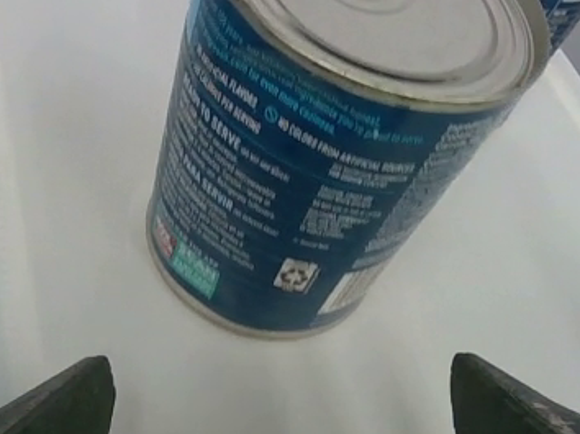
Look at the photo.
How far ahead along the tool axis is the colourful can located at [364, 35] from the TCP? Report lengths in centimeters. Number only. 4.9
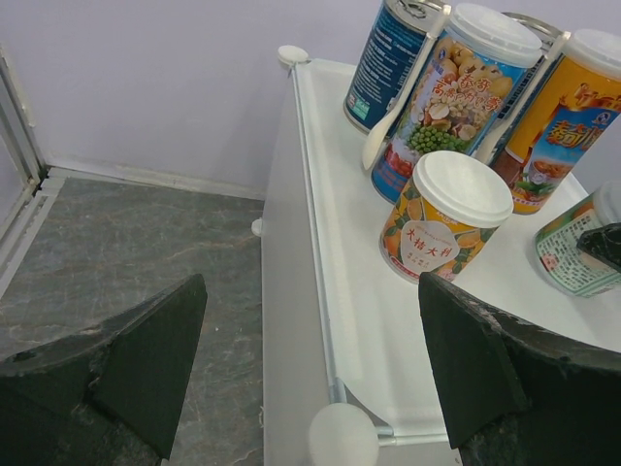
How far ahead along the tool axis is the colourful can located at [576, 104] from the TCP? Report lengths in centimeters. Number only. 17.1
